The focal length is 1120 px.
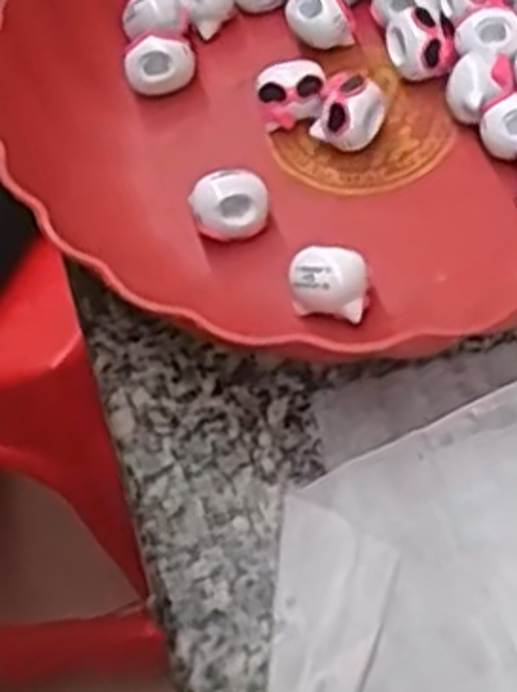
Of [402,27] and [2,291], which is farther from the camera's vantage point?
[2,291]

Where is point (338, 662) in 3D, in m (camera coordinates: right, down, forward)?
(0.021, 0.081, 0.301)

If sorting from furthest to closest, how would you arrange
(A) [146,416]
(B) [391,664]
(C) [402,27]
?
(C) [402,27] → (A) [146,416] → (B) [391,664]

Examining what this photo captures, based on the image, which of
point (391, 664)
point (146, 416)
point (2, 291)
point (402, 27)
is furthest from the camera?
point (2, 291)

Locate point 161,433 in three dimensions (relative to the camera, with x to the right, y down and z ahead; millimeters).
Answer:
(-29, 26, 354)

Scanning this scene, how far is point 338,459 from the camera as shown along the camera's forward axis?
1.104 ft

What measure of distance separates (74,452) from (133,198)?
1.420 feet

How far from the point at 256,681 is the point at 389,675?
0.117ft

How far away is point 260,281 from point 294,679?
134 millimetres

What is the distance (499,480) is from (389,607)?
48mm

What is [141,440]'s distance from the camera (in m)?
0.35

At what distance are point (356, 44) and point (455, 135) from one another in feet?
0.21

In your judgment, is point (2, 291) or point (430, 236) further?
point (2, 291)

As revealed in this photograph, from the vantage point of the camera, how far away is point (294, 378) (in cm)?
35.6

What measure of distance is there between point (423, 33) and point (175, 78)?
3.77 inches

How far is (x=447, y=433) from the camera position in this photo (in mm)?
330

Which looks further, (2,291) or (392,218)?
(2,291)

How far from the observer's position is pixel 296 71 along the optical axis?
0.40m

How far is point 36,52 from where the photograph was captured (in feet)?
1.36

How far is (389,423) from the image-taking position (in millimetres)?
338

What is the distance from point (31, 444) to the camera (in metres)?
0.80

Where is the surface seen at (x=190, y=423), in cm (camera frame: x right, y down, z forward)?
(-2.0, 2.3, 35.4)

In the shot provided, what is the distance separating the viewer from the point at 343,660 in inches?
11.84
